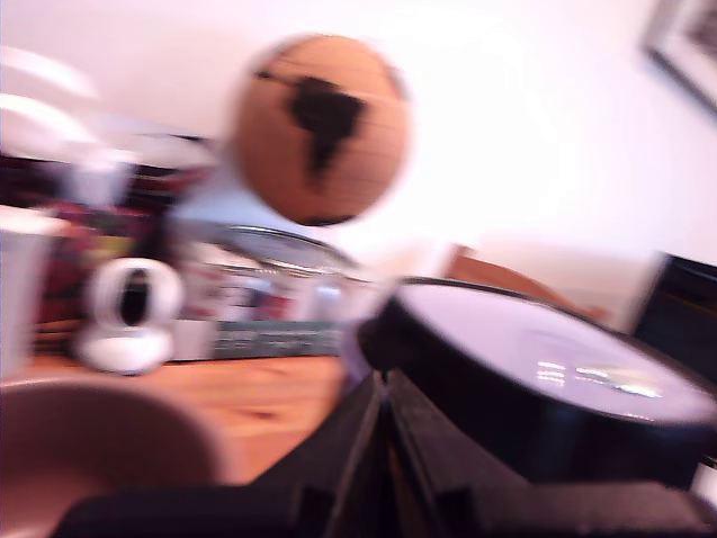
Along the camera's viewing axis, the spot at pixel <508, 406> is 0.270 m out.
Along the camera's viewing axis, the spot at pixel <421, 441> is 0.092 m out.
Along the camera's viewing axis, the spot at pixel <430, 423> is 0.099 m out.
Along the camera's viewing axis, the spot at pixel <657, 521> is 0.051 m out.
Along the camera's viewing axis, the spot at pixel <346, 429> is 0.098 m out.
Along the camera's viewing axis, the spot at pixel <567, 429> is 0.262 m out.
